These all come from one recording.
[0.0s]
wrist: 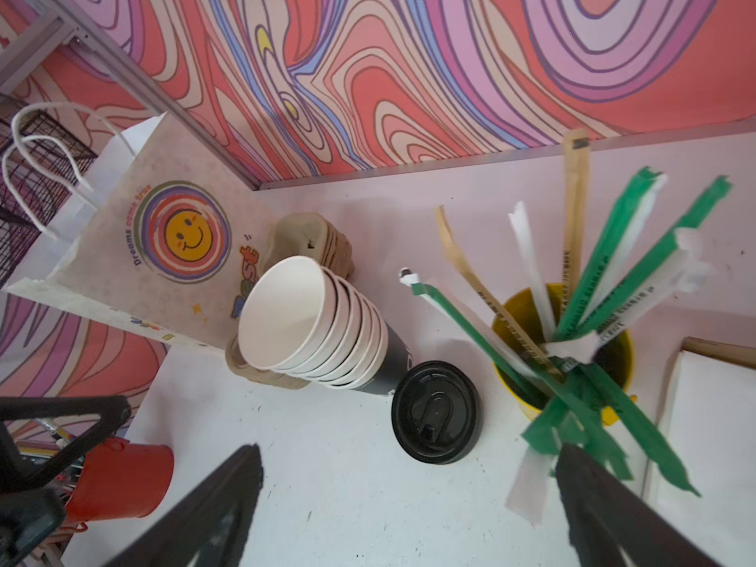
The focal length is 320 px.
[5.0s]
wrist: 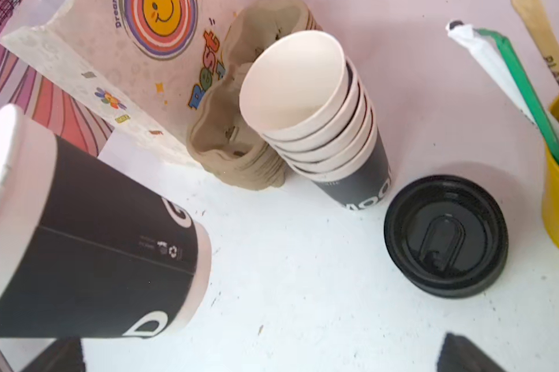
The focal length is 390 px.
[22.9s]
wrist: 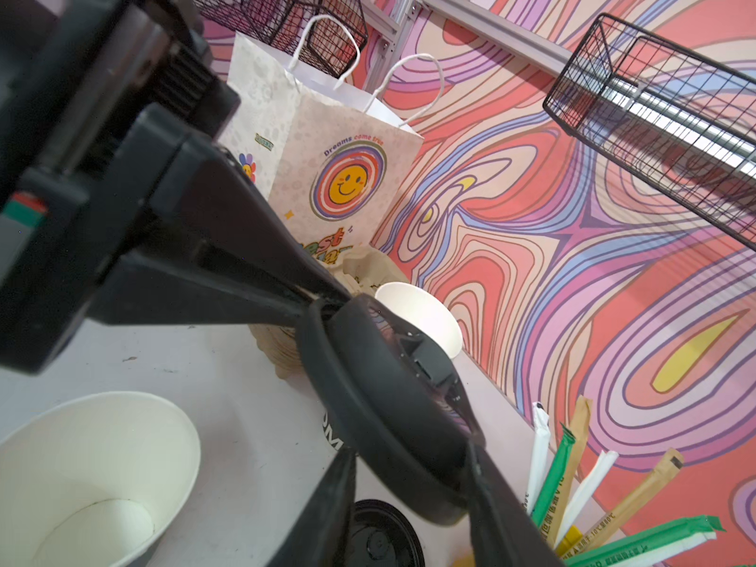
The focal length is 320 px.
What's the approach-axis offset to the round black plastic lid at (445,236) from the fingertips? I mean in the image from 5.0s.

Roughly 0.197 meters.

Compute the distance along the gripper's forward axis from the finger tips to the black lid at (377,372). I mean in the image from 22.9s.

0.006 meters more.

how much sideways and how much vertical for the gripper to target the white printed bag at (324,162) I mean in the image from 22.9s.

Move the gripper 0.100 meters left and 0.040 meters up.

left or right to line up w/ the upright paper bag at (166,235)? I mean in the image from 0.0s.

Pretty sure it's left.

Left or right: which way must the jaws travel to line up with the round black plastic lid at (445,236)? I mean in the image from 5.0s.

Going by the photo, right.

